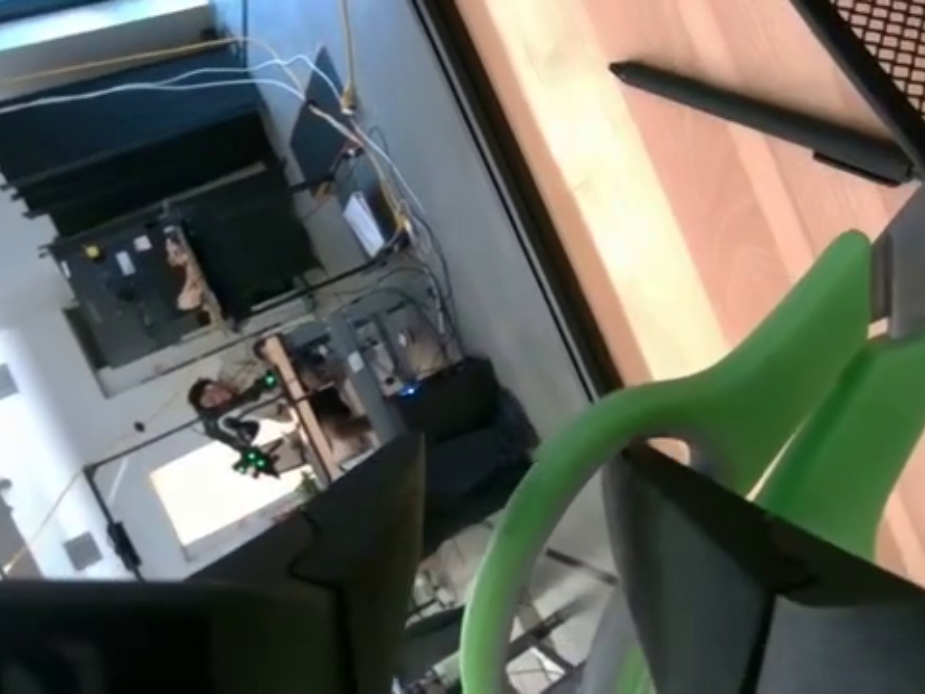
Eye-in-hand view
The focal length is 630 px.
Distance from the fingertips to the scissors at column 816, row 401: 0.047 m.
